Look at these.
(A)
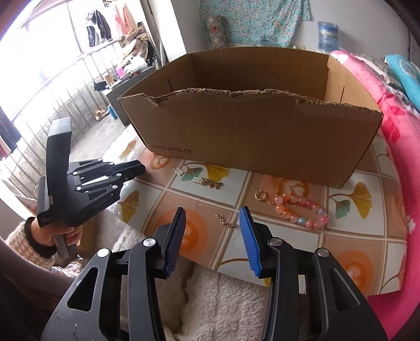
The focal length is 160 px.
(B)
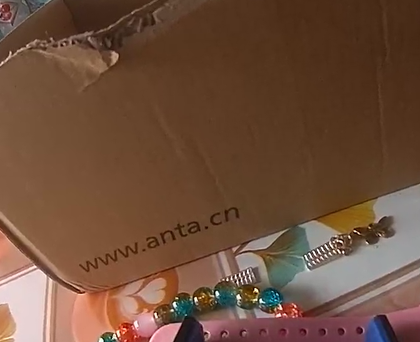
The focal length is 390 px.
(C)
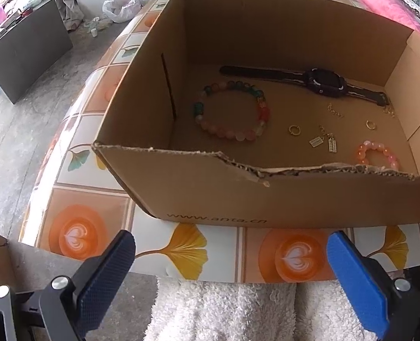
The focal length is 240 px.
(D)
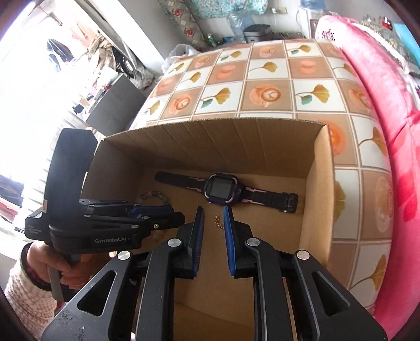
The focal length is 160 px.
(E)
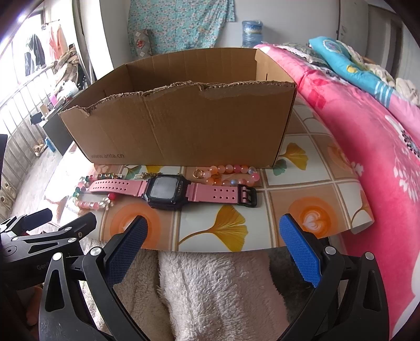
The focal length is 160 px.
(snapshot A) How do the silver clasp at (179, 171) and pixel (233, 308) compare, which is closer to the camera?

Pixel (233, 308)

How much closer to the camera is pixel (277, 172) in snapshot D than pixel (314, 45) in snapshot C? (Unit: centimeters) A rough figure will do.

7 centimeters

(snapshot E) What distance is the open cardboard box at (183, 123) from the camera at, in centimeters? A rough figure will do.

15 centimeters

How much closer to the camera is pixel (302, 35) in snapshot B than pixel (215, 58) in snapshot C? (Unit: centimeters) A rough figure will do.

17 centimeters

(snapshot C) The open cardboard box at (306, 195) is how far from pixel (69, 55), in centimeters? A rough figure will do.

162 centimeters

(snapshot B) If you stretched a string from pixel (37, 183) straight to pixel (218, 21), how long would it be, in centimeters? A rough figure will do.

9 centimeters

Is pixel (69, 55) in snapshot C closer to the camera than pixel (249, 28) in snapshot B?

No

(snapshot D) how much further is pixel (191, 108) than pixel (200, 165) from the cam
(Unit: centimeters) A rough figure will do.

8 centimeters

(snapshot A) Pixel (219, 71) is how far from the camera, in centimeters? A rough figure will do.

30 centimeters

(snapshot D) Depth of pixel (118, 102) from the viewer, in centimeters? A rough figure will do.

115 centimeters

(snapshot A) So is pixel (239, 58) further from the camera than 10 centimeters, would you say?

Yes

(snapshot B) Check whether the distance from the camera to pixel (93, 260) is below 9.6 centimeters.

No

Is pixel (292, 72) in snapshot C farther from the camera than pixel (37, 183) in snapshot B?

Yes

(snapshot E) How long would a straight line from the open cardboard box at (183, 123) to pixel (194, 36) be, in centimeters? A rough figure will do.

211 centimeters

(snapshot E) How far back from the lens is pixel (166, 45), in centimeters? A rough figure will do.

149 centimeters

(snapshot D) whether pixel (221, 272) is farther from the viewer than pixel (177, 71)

No

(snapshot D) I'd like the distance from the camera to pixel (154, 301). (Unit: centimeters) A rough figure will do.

4 centimeters

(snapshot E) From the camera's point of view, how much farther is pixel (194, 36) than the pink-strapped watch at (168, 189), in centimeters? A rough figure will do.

129 centimeters

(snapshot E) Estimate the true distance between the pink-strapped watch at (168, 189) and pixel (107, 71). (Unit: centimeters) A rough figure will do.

186 centimeters

